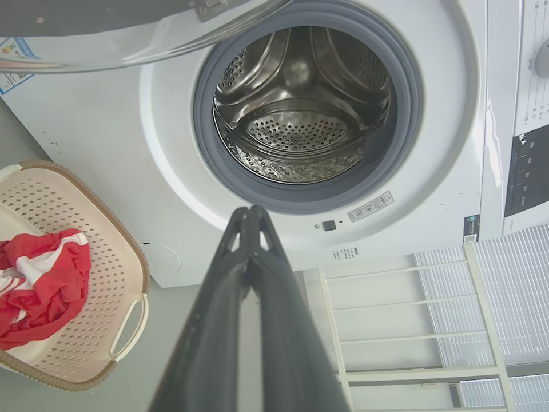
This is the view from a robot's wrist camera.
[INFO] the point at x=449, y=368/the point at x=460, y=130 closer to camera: The point at x=460, y=130.
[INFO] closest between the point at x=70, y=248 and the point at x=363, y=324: The point at x=70, y=248.
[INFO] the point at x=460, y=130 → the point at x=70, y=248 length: 63.4 centimeters.
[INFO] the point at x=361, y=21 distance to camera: 35.8 centimeters.
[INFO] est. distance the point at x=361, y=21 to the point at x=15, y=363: 58.4 centimeters.
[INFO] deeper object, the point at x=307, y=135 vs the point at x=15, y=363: The point at x=307, y=135.
